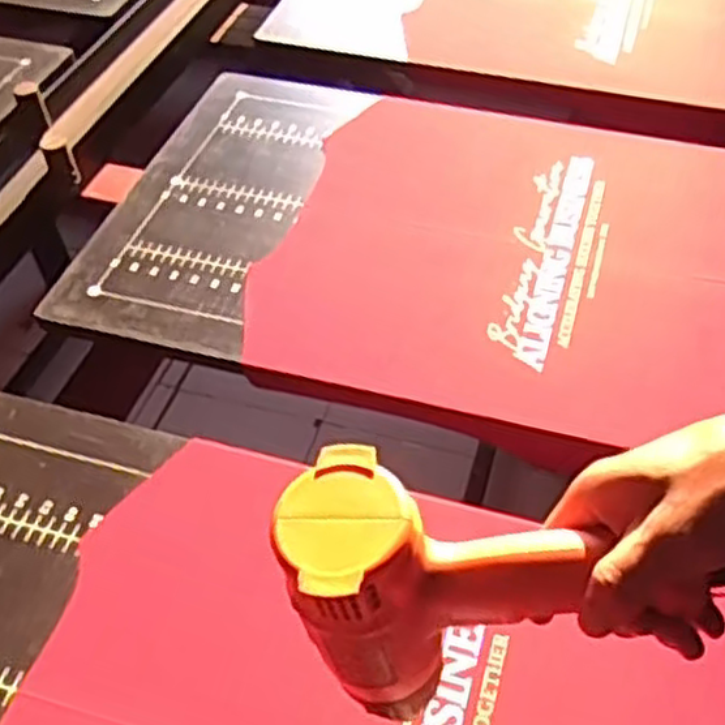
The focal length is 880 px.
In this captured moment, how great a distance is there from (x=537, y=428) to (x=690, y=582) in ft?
1.08

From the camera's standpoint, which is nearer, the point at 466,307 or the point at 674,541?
the point at 674,541

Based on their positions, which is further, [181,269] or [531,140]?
[531,140]

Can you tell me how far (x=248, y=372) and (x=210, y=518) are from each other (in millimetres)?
150

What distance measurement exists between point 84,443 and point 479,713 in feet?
1.17

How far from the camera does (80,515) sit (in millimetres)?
676

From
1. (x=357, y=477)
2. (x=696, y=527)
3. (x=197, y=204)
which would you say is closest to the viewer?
(x=696, y=527)

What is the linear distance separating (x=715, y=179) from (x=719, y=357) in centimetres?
23.1

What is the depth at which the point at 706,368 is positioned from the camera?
741 mm

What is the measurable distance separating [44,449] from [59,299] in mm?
166

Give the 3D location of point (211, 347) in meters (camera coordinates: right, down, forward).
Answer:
(-0.127, -0.015, 0.769)

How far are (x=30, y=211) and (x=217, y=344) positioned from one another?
26.4 cm

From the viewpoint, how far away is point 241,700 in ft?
1.90

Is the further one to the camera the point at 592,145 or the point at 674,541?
the point at 592,145

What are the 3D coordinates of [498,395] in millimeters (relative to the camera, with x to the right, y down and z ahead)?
(111, 26, 719)

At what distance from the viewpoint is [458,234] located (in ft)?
2.72

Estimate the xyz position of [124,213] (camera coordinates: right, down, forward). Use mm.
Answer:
(-238, -152, 898)

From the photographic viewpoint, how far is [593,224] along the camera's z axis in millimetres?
853

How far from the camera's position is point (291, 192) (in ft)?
3.02

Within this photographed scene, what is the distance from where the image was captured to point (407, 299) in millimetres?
779

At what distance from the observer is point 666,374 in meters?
0.75

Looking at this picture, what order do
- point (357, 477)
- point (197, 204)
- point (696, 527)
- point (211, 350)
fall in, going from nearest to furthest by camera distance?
point (696, 527) → point (357, 477) → point (211, 350) → point (197, 204)

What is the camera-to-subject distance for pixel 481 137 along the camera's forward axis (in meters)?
0.96
